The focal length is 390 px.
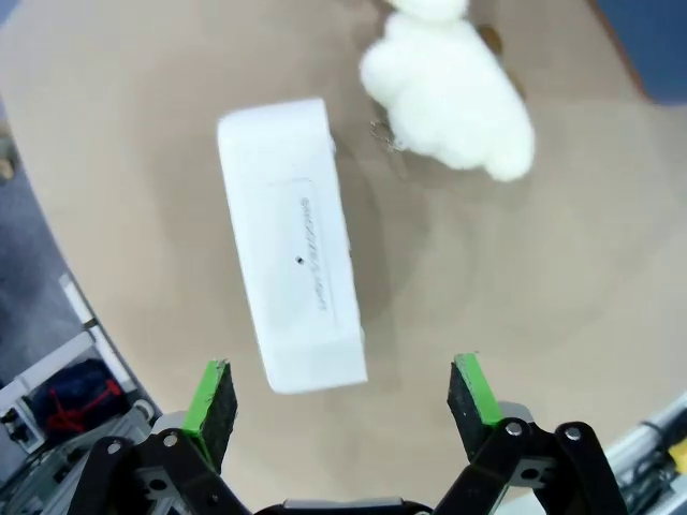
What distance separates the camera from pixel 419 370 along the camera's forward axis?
9.47 inches

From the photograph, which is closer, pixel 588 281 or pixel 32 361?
pixel 588 281

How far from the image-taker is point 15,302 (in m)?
1.134

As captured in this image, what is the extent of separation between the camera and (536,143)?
0.215 m

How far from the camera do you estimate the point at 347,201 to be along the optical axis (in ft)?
0.709

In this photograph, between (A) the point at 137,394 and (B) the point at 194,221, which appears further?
(A) the point at 137,394

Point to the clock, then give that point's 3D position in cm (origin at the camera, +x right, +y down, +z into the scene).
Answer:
[292,267], at (-1.9, 0.1, 17.7)

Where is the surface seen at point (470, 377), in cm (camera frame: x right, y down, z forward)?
(4.5, 3.7, 12.0)

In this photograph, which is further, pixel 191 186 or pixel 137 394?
pixel 137 394

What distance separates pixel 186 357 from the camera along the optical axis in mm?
229

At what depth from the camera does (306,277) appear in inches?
6.99

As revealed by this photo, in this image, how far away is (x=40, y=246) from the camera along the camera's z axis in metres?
1.101

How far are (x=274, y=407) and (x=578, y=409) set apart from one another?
232 millimetres

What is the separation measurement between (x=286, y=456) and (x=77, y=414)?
129.2 cm

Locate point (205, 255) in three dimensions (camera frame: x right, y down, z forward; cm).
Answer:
(-7.4, -0.6, 21.5)

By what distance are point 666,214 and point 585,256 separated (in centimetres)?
9.8

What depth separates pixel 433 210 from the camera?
22.1cm

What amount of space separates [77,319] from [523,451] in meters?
1.434
